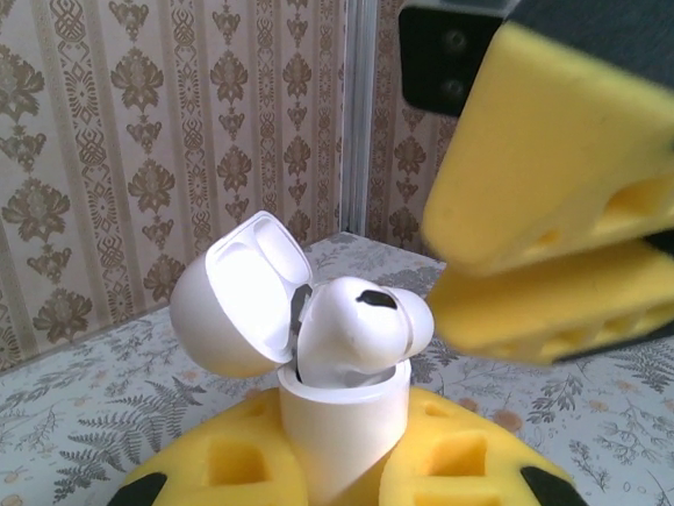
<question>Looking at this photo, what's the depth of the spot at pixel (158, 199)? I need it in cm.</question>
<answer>62.1</answer>
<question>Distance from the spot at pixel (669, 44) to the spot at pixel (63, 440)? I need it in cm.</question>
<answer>49.4</answer>
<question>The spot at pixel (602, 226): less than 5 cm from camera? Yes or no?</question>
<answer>No.</answer>
